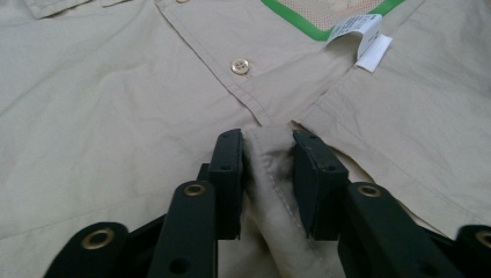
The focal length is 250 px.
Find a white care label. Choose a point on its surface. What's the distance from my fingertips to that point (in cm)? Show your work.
Where the fingertips would meet: pixel (267, 155), depth ≈ 11.4 cm
White care label: pixel (364, 24), depth ≈ 13.5 cm
Ahead = object depth − fingertip depth = 13.5 − 11.4 = 2.1 cm
Right of the fingertips ≈ 5.5 cm
Down from the fingertips ≈ -6.9 cm
Distance = √(ahead² + right² + down²) = √(2.1² + 5.5² + (-6.9)²) = 9.1 cm
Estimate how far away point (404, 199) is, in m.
0.105
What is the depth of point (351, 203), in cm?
6.6
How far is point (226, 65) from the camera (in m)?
0.146
